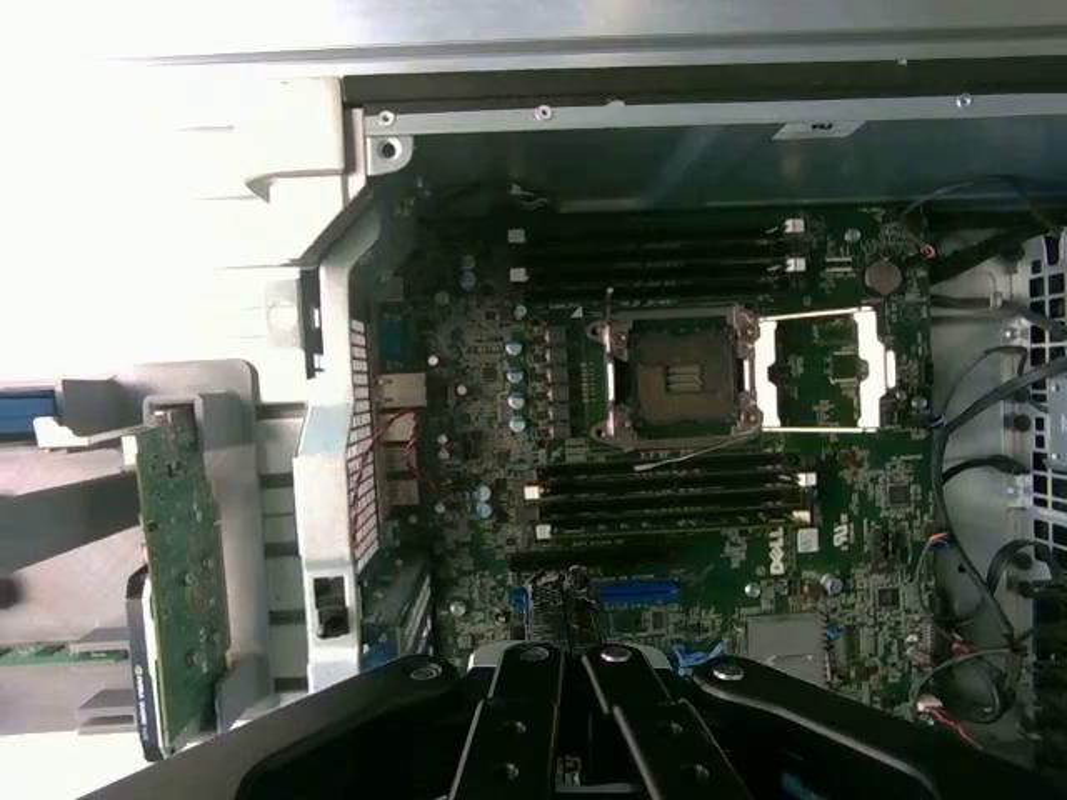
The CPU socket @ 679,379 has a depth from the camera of 360 millimetres.
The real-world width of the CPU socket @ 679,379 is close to 82 millimetres.
